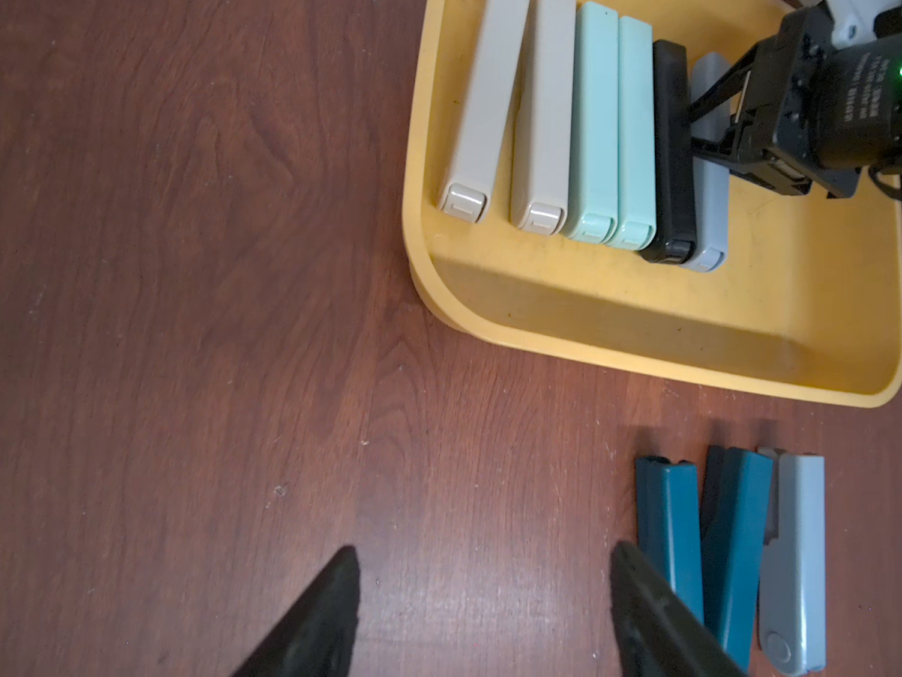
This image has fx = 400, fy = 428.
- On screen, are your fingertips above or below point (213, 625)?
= above
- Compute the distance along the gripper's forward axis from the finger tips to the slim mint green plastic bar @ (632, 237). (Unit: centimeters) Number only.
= 19.1
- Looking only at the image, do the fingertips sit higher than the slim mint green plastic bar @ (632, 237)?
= no
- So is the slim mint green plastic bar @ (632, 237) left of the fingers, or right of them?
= right
